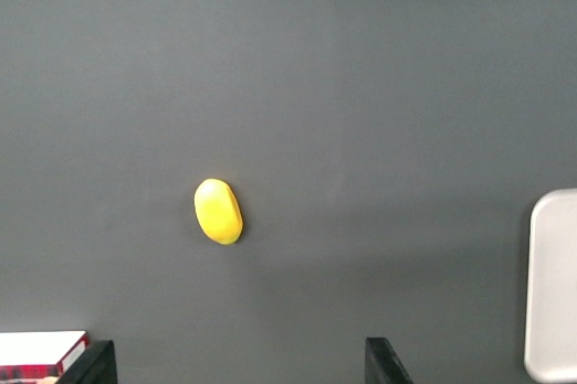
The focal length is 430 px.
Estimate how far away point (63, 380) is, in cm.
12.0
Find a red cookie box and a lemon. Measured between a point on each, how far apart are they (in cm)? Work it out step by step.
Red cookie box: at (7, 365), depth ≈ 52.5 cm
Lemon: at (217, 210), depth ≈ 51.3 cm
Gap in the image plane ≈ 32.5 cm
Depth gap = 52.5 − 51.3 = 1.2 cm
Total distance = √(gap in the image plane² + depth gap²) = √(32.5² + 1.2²) = 32.5 cm
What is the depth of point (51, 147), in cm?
54.5
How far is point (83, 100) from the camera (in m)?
0.532
